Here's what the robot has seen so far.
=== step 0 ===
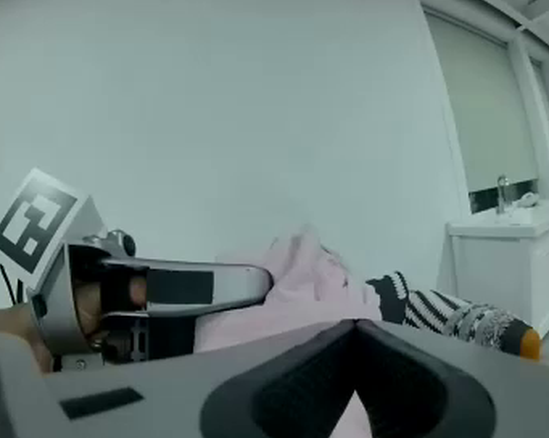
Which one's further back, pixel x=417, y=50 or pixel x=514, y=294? Pixel x=417, y=50.
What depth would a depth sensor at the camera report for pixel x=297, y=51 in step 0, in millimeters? About 1050mm.
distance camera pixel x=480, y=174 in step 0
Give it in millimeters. About 1322mm.
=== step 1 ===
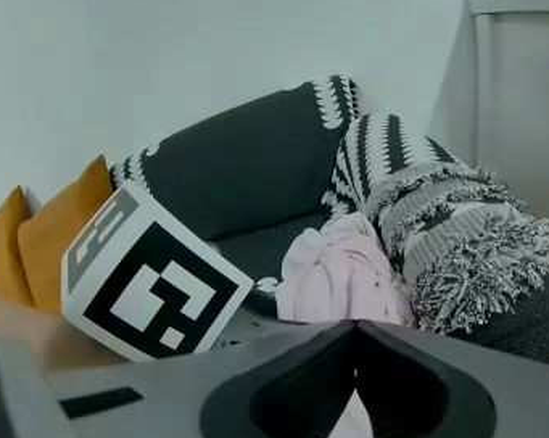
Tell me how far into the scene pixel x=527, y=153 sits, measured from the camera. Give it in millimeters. About 362mm.
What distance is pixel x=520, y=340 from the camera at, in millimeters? About 97mm.
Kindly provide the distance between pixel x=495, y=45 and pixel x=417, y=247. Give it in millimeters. About 602mm.
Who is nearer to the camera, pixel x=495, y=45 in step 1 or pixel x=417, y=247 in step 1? Pixel x=417, y=247 in step 1.
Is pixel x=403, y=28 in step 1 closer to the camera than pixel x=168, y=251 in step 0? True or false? True.
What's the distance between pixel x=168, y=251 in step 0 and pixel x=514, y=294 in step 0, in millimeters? About 1523mm.
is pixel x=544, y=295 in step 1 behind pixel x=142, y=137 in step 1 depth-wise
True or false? False.
